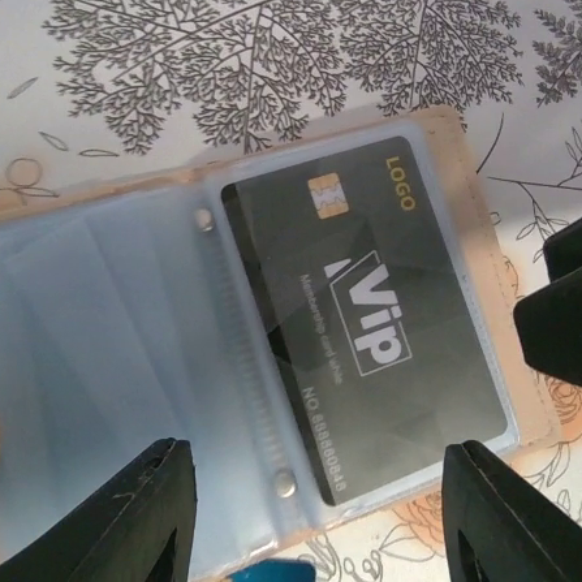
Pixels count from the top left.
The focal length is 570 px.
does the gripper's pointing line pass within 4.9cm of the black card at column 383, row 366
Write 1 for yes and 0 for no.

1

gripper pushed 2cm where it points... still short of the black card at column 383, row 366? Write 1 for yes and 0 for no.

1

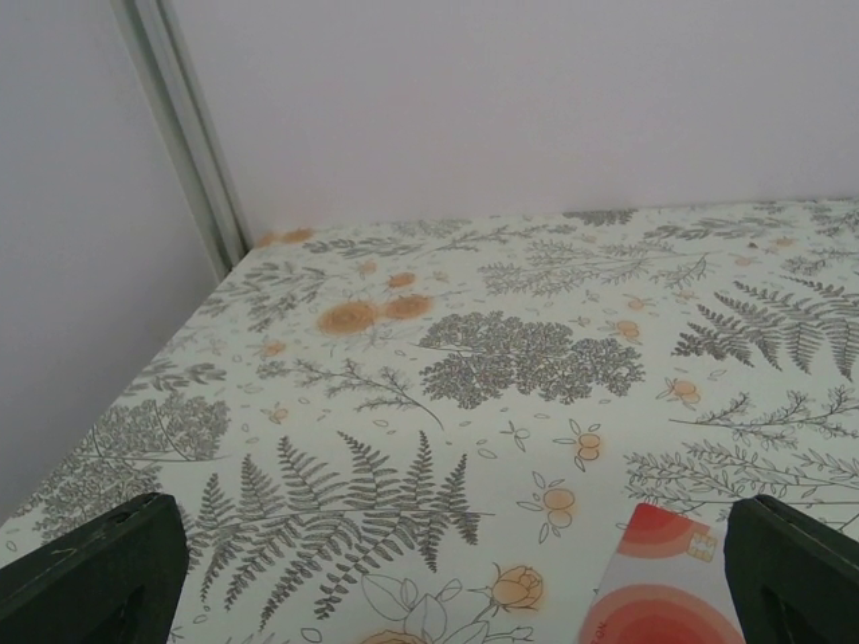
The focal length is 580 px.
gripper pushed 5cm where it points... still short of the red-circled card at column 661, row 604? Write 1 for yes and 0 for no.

1

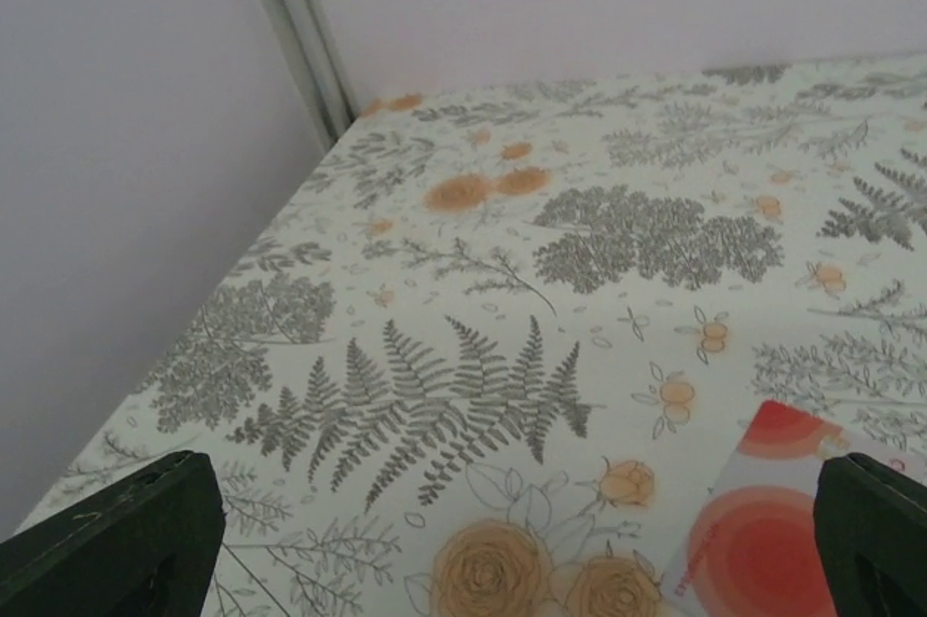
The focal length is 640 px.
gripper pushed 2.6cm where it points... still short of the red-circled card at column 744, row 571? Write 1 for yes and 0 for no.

1

